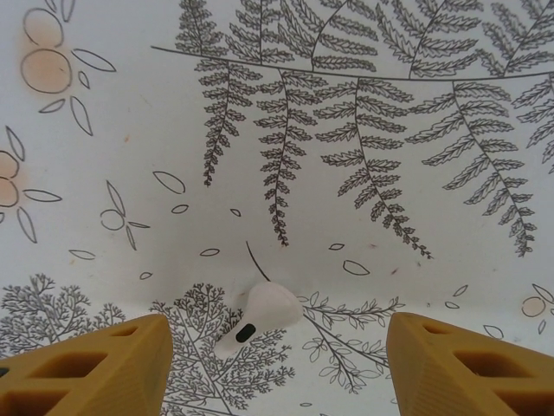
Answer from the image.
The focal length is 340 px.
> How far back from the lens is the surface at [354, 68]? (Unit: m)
~0.087 meters
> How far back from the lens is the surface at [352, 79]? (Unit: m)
~0.088 meters
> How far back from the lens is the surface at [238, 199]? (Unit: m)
~0.097 meters
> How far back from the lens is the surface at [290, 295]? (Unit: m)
~0.105 meters
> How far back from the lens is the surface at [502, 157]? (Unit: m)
~0.094 meters
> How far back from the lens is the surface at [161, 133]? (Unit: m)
~0.092 meters
